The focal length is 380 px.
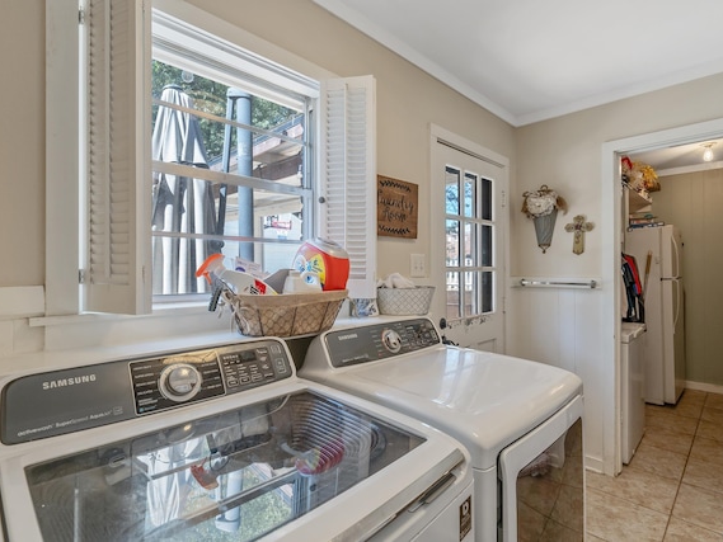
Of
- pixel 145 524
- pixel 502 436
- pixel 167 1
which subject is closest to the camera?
pixel 145 524

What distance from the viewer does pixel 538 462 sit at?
3.10 ft

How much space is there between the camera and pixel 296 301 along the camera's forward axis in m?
1.13

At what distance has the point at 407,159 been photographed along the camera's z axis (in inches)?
78.2

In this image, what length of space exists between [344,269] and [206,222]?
1.70 ft

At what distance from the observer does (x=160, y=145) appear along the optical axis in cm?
127

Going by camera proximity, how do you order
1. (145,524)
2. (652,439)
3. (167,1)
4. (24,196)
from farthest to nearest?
1. (652,439)
2. (167,1)
3. (24,196)
4. (145,524)

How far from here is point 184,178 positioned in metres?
1.31

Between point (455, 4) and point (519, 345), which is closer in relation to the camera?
point (455, 4)

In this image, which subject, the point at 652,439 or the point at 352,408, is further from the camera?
the point at 652,439

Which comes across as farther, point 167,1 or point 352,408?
point 167,1

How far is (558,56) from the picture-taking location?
2041 mm

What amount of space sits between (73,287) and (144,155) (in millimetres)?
424

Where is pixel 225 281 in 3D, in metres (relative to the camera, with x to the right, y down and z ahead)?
(-0.40, 0.03, 1.11)

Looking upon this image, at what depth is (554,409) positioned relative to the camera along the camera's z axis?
100cm

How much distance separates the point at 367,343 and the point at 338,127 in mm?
914

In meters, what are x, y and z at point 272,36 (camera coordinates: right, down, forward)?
(-0.34, -0.89, 1.44)

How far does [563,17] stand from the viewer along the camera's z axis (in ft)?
5.60

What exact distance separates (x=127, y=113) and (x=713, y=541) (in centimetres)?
299

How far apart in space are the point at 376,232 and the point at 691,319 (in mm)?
4159

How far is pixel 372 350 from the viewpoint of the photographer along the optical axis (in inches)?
50.8

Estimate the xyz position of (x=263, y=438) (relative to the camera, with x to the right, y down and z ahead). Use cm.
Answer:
(-21, 36, 81)

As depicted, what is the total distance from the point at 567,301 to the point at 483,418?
220cm
